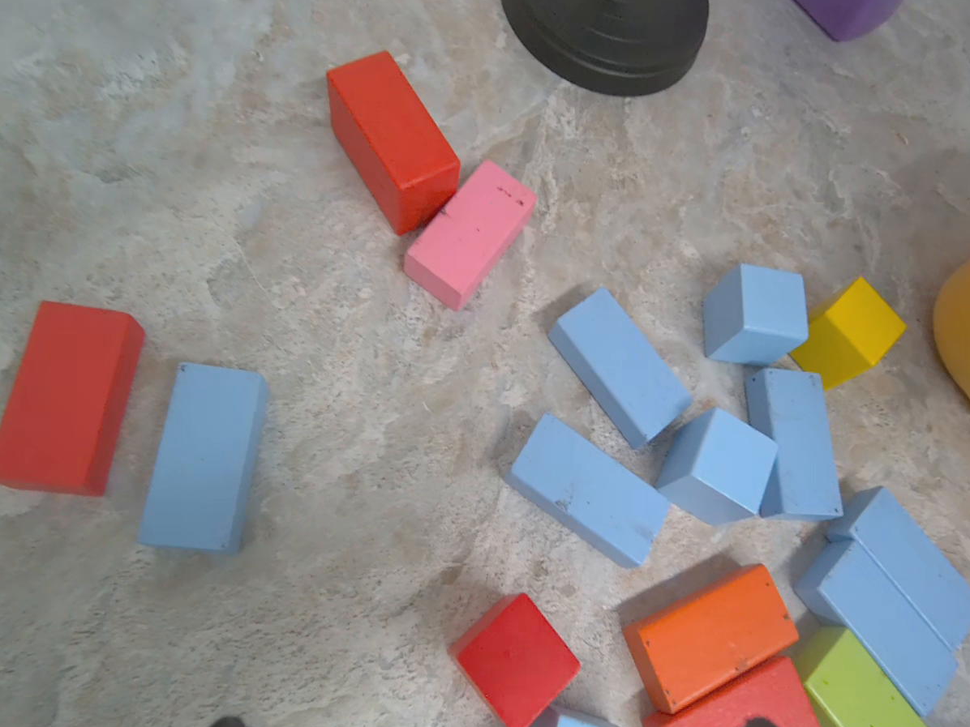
How much jaw opening does the red cube near (x=515, y=656) require? No need to be exact. Say it as you would aloud.
three centimetres

distance camera the red cube near (x=515, y=656)
No need to be exact. Say it as you would aloud.
seventeen centimetres

